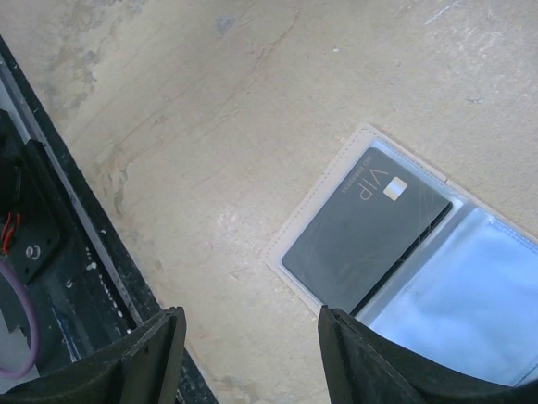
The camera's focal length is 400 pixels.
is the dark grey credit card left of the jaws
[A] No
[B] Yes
A
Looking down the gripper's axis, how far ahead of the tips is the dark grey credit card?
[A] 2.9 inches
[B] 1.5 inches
A
